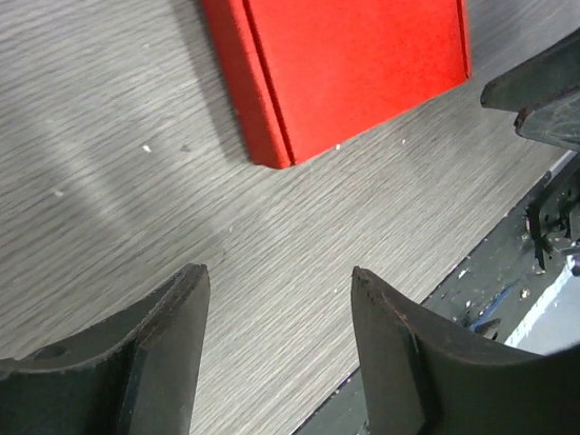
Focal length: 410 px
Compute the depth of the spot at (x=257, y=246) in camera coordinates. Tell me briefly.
19.3 centimetres, roughly.

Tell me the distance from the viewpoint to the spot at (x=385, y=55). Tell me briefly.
Looks like 18.2 centimetres.

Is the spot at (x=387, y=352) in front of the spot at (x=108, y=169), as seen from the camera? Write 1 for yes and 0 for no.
1

